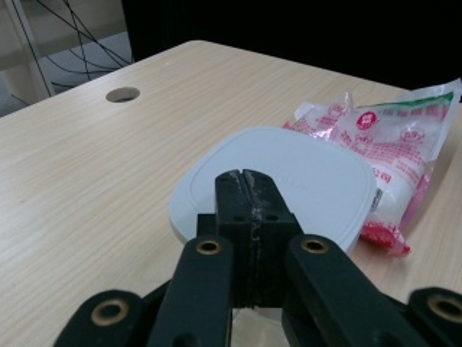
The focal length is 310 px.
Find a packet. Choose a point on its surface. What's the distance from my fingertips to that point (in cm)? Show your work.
Where the fingertips would meet: at (243, 194), depth ≈ 11.4 cm
Packet: at (393, 132), depth ≈ 28.3 cm
Ahead = object depth − fingertip depth = 28.3 − 11.4 = 16.9 cm
Right of the fingertips ≈ 15.1 cm
Down from the fingertips ≈ -4.5 cm
Total distance = √(ahead² + right² + down²) = √(16.9² + 15.1² + (-4.5)²) = 23.1 cm
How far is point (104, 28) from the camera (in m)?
1.671
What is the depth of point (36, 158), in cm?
34.2
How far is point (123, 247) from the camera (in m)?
0.249
